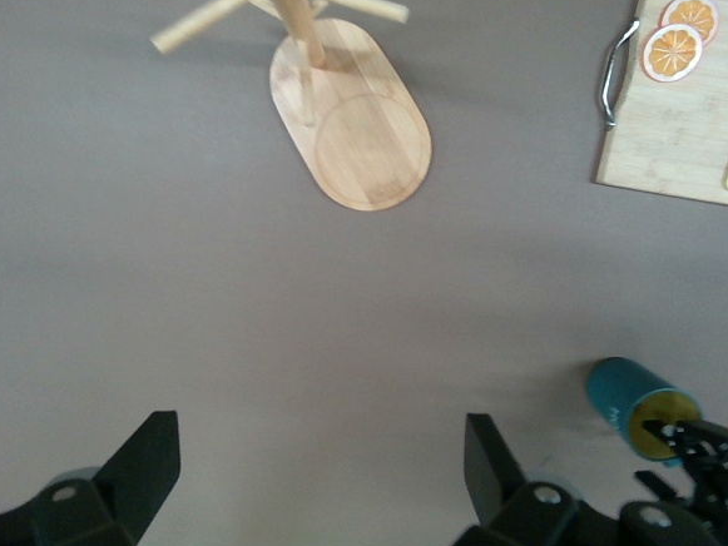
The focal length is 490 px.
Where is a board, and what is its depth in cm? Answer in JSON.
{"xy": [672, 142], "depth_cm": 53.4}
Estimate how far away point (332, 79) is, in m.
0.532
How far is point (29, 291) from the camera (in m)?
0.587
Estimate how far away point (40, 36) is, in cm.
53.8
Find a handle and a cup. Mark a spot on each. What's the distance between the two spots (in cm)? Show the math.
Handle: at (622, 39), depth: about 52.2 cm
Cup: at (628, 395), depth: about 51.6 cm
Gap in the image plane: about 38.4 cm
Depth gap = 52.2 - 51.6 = 0.6 cm
Straight-line distance = sqrt(gap in the image plane^2 + depth gap^2) = sqrt(38.4^2 + 0.6^2) = 38.4 cm
